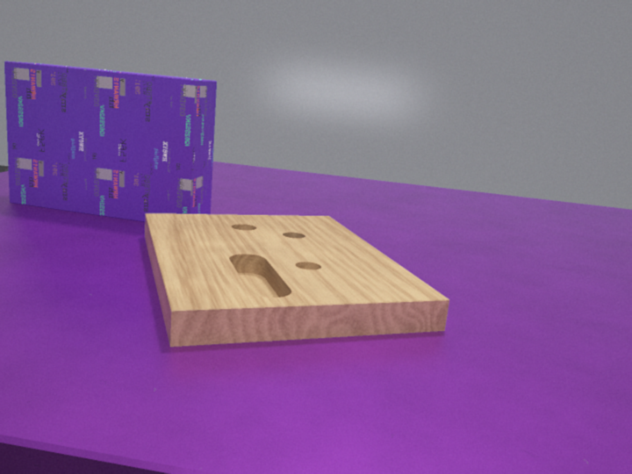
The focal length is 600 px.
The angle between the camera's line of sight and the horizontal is 15°.
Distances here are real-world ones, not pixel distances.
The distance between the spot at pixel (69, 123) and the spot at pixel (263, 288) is 28.8cm.
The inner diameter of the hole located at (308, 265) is 1.8cm.
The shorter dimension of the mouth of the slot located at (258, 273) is 2.6cm.
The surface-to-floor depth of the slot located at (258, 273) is 1.4cm.
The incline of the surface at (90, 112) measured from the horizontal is 90°.
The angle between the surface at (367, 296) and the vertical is 90°.
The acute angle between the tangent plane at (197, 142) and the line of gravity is 0°.
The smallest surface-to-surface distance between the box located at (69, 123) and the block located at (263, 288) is 2.9cm.
